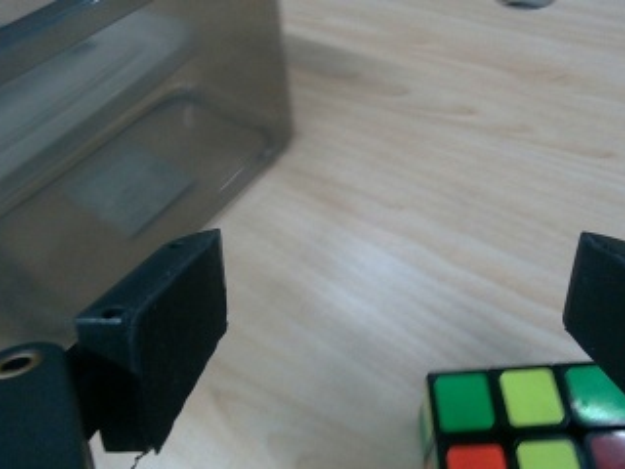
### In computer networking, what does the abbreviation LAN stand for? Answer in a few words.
Local area network

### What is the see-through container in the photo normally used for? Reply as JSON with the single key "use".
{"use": "storing things"}

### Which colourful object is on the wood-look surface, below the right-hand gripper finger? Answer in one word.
Cube

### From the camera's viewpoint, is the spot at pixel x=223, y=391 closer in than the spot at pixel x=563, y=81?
Yep

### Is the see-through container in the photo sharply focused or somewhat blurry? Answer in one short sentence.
The container looks somewhat blurry.

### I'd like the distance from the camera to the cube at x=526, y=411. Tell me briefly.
It's roughly 11.0 cm from the lens.

